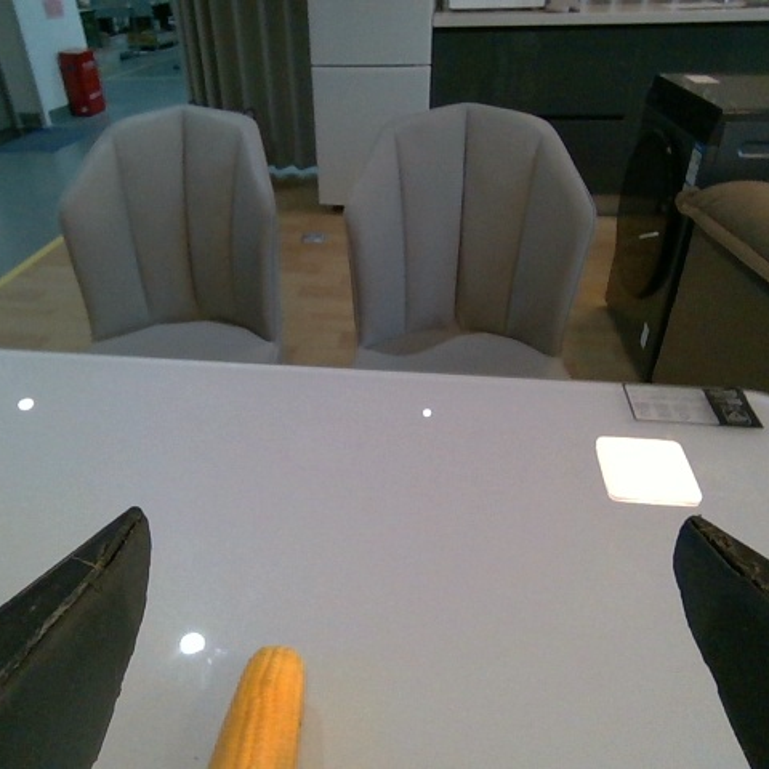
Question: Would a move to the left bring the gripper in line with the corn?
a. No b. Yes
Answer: b.

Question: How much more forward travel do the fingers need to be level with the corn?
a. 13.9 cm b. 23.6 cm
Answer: a.

